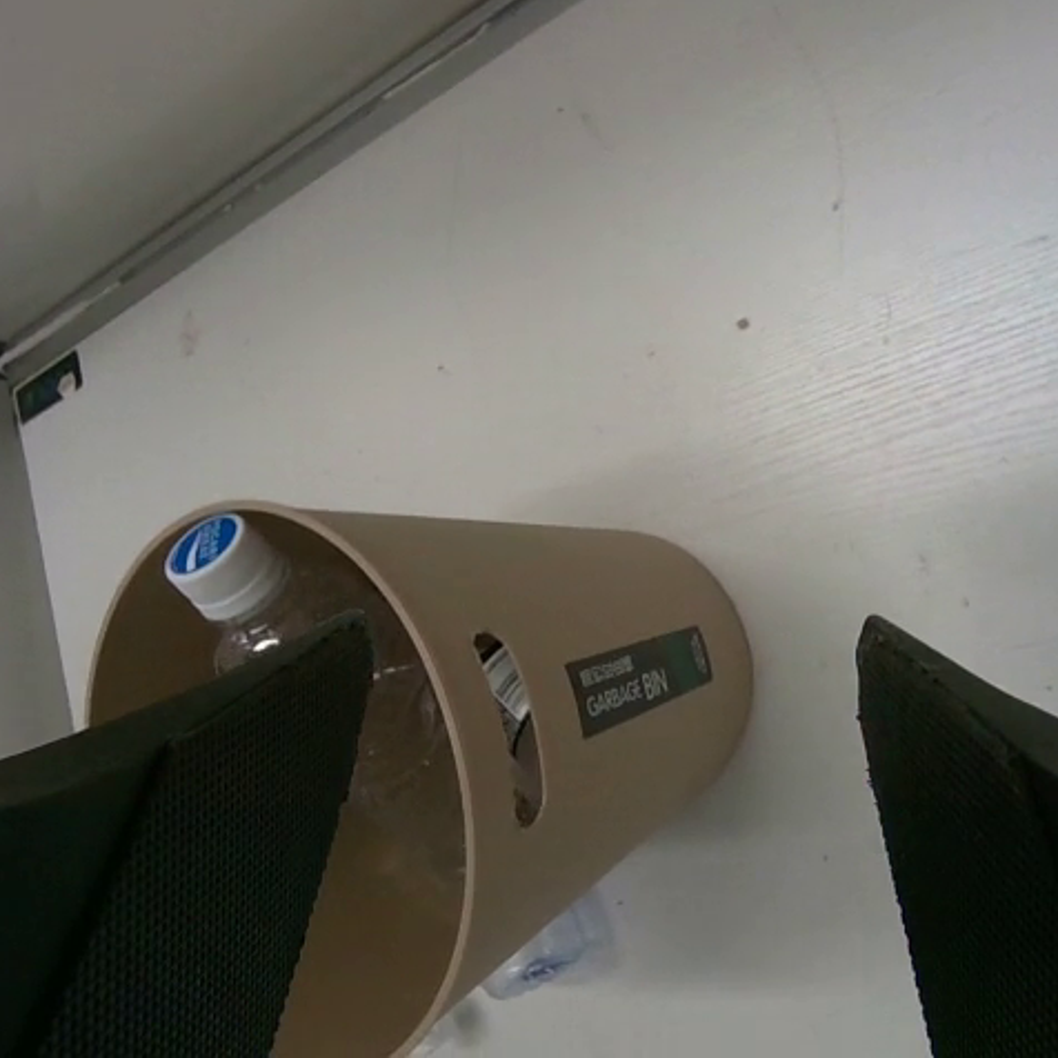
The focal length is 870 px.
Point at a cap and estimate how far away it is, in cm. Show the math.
Pixel: (221, 563)
Edge pixels: (188, 531), (260, 604)
Size in pixels = √((260 − 188)² + (604 − 531)²) = 103 px
True size ≈ 3.4 cm
Depth = focal length × true size ÷ size in pixels = 870 × 3.4 ÷ 103 = 28.7 cm
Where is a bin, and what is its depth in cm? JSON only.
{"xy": [621, 634], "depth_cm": 34.5}
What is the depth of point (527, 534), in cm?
36.3
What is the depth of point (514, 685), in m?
0.28
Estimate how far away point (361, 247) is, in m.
0.59
